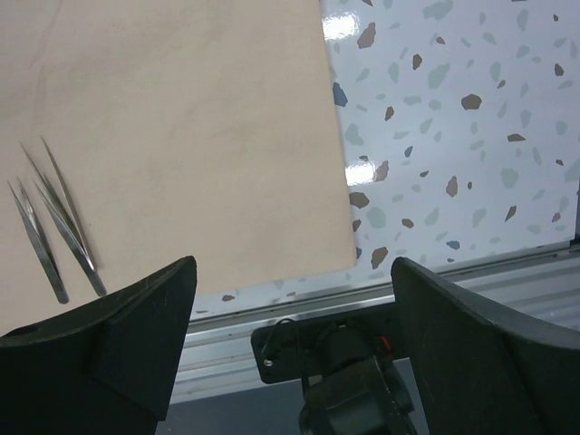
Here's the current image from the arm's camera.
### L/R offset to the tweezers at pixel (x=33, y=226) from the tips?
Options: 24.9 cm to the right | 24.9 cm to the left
24.9 cm to the left

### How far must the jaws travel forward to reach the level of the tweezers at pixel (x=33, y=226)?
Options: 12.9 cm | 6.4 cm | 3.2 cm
12.9 cm

